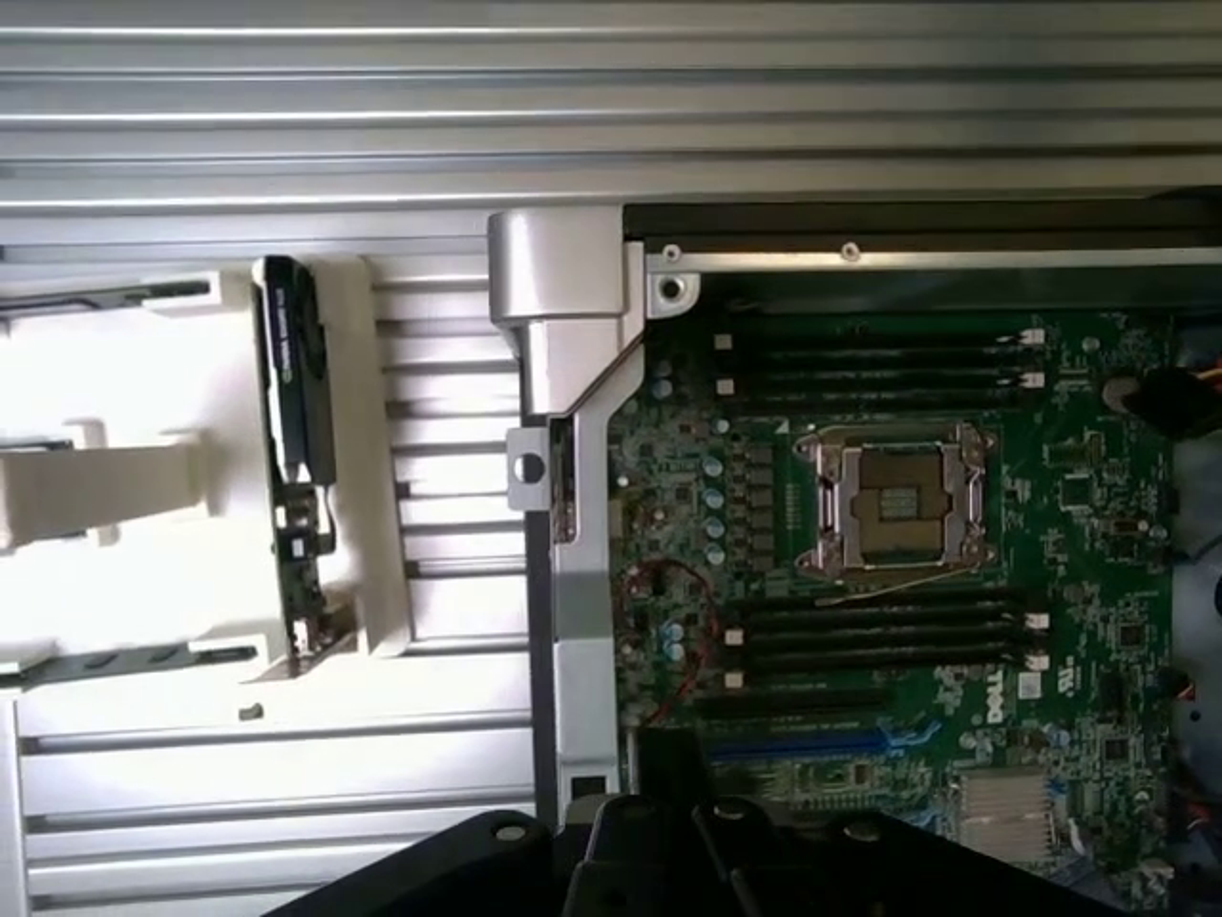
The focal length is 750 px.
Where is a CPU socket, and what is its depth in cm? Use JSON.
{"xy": [902, 488], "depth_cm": 36.6}
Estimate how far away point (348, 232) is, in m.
0.367
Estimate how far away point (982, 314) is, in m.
0.362
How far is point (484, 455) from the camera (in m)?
0.376
